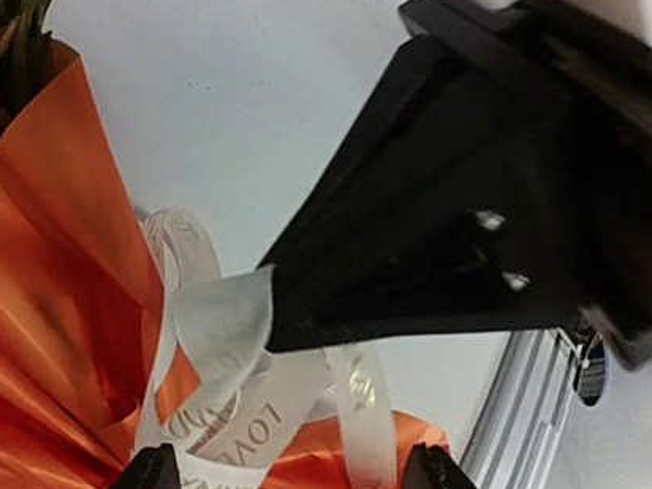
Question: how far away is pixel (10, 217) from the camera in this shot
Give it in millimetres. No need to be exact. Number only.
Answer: 166

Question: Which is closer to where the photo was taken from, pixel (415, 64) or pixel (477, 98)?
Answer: pixel (477, 98)

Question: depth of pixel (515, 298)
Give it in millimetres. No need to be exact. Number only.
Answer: 116

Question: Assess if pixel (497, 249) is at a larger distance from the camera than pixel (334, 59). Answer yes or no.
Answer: No

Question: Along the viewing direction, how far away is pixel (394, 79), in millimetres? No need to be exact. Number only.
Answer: 118

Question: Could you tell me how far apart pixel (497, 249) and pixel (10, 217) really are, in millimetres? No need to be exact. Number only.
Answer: 157

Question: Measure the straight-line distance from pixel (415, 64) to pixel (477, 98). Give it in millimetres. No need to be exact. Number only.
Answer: 26

